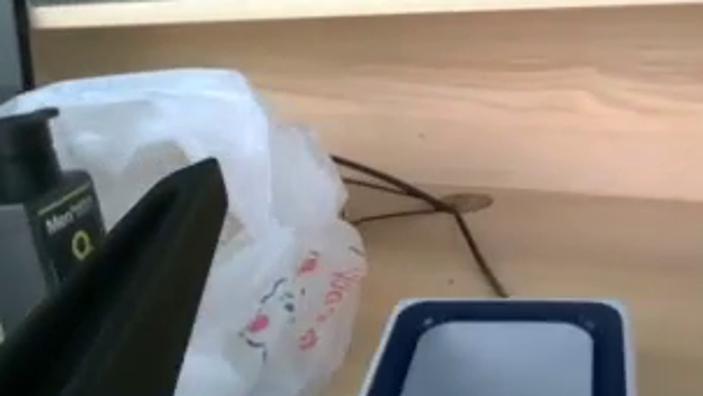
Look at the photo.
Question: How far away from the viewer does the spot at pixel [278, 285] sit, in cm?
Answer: 36.4 cm.

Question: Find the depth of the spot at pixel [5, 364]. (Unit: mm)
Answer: 86 mm.

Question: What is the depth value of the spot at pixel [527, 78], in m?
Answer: 0.582 m.

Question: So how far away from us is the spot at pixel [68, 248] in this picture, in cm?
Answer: 43.6 cm.

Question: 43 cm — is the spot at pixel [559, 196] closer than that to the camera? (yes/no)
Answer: No.

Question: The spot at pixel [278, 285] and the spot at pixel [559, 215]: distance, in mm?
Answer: 263 mm.

